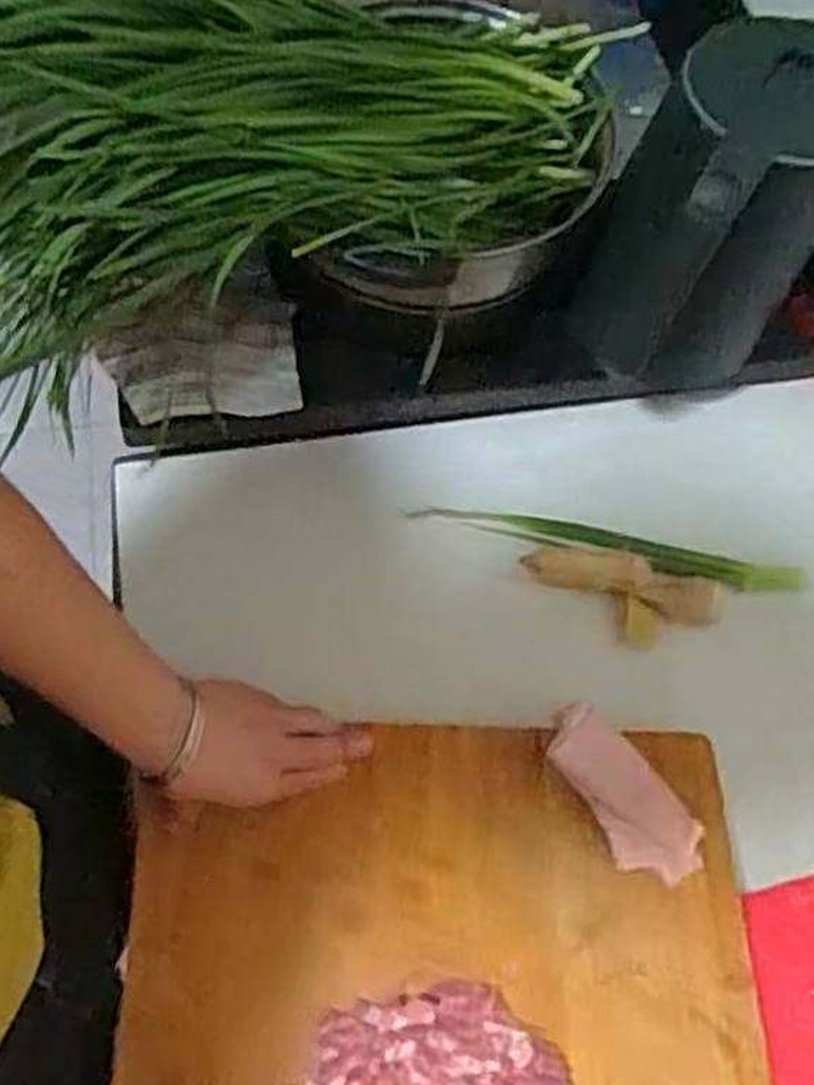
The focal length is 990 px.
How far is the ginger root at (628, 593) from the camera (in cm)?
71.4
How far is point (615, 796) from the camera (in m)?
0.61
